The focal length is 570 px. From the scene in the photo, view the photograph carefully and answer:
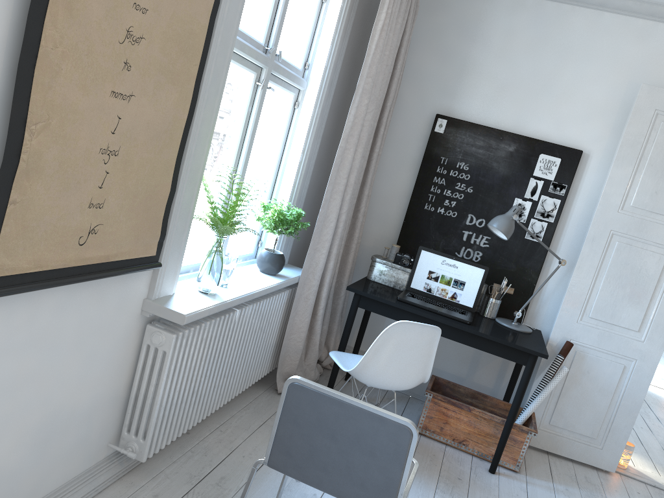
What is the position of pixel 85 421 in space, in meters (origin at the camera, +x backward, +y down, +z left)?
(-2.05, 0.58, 0.88)

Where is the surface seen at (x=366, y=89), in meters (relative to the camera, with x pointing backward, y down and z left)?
(-3.18, -0.94, -0.19)

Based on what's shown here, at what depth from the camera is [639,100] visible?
11.0ft

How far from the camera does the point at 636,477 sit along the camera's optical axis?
3738 millimetres

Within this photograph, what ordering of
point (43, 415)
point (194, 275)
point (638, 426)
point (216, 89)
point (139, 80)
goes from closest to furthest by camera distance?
point (139, 80) < point (43, 415) < point (216, 89) < point (194, 275) < point (638, 426)

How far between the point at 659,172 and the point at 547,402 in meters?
1.56

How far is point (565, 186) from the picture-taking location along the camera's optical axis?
3627 mm

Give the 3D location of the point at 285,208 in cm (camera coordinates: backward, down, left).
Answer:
(-307, -27, 25)

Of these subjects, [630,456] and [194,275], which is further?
[630,456]

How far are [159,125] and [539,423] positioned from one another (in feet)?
9.98

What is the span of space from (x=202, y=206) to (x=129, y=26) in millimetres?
1116

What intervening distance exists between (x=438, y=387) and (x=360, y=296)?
0.87m

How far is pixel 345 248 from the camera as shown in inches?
150

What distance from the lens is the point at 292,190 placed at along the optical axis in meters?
3.29

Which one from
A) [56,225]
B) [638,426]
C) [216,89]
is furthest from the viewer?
[638,426]

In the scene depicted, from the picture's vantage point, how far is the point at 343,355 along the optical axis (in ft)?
10.3

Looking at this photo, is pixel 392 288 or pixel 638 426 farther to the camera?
pixel 638 426

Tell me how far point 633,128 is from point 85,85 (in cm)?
309

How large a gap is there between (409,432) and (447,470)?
1687 millimetres

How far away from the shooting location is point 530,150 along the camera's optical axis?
3.67 metres

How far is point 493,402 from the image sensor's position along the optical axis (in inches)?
143

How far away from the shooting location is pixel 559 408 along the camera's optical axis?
3.67 m

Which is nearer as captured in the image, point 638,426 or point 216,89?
point 216,89
